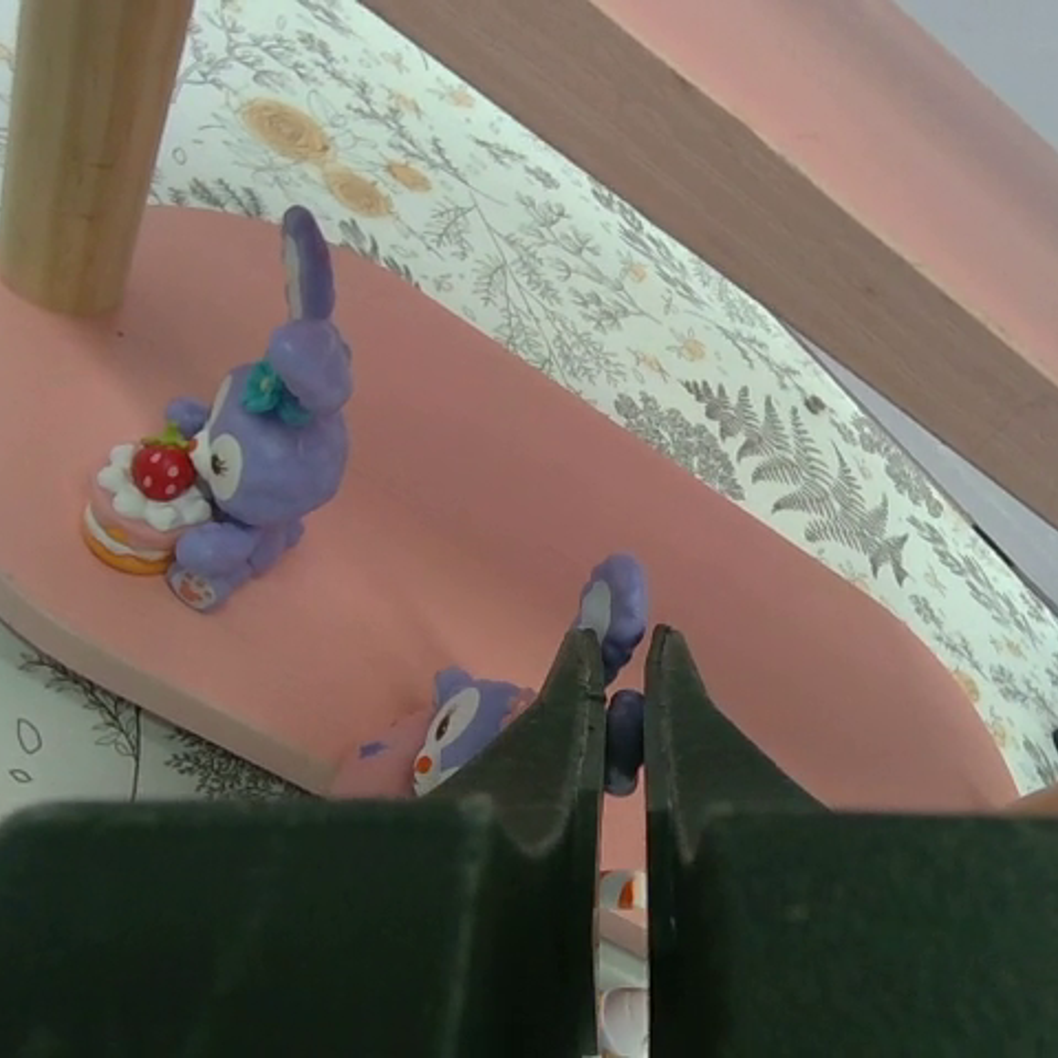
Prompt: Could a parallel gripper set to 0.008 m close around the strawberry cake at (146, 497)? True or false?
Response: False.

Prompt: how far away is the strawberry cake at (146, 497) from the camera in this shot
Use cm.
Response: About 18.5 cm.

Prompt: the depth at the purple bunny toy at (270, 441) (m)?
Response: About 0.175 m.

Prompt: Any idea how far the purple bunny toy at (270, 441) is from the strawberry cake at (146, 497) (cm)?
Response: About 3.4 cm.

